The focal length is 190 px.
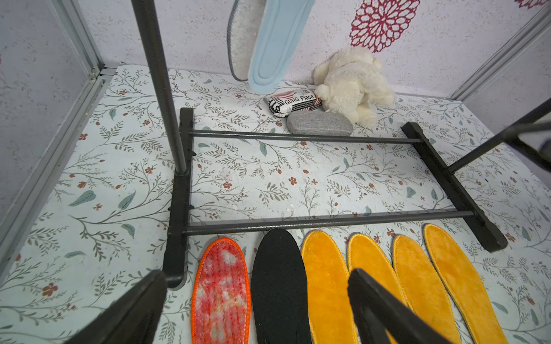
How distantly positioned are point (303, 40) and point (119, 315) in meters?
0.640

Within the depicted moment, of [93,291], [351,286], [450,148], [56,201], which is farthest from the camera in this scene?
[450,148]

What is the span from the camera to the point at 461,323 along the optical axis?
285 mm

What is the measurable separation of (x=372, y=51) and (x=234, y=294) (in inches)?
28.22

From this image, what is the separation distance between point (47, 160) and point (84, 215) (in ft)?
0.570

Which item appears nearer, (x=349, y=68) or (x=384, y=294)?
(x=384, y=294)

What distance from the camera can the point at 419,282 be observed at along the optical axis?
29.9 cm

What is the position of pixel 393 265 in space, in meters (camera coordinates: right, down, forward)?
(0.212, 0.145, 0.309)

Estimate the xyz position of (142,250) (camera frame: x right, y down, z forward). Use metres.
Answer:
(-0.164, 0.103, 0.265)

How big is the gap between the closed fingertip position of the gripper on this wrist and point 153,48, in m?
0.192

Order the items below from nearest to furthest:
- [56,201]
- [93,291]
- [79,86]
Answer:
[93,291] → [56,201] → [79,86]

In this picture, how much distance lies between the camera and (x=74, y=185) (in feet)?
0.976

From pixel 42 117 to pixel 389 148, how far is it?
72.9cm

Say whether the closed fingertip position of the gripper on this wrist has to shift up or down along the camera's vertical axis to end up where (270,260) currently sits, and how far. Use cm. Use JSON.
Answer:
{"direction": "down", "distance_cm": 7.0}

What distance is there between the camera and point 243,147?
392 millimetres

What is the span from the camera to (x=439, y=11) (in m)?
0.534

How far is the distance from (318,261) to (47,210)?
1.306 feet

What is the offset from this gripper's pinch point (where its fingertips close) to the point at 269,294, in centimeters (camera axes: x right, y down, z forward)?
(0.9, 10.2, 15.7)

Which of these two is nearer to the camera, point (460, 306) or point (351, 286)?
point (351, 286)

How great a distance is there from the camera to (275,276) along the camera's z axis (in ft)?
0.867

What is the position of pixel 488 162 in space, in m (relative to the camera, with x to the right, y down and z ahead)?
(0.648, -0.022, 0.548)

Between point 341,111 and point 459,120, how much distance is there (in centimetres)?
51.1

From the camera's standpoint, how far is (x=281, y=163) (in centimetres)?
38.6

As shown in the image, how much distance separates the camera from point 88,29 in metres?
0.449

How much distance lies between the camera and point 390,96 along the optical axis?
448 millimetres

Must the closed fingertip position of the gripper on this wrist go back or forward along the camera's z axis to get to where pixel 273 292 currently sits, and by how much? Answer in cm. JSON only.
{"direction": "forward", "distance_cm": 15.9}
